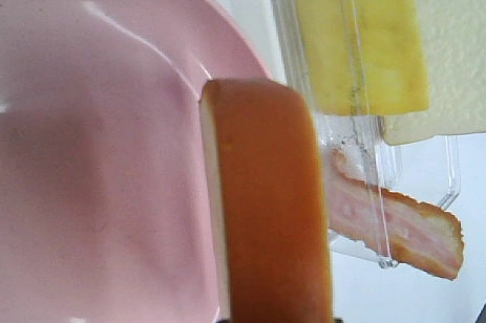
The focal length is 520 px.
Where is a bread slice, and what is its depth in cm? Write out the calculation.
Location: (260, 145)
Edges: (228, 290), (330, 279)
Size in pixels = sqrt((330 - 228)^2 + (290 - 279)^2) = 103 px
Physical size ≈ 1.7 cm
Depth = focal length * physical size / size in pixels = 520 * 1.7 / 103 = 8.6 cm
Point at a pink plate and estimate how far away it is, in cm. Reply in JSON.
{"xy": [79, 294], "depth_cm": 20.0}
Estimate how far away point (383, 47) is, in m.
0.26
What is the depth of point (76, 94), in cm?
19.3
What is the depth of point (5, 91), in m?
0.17
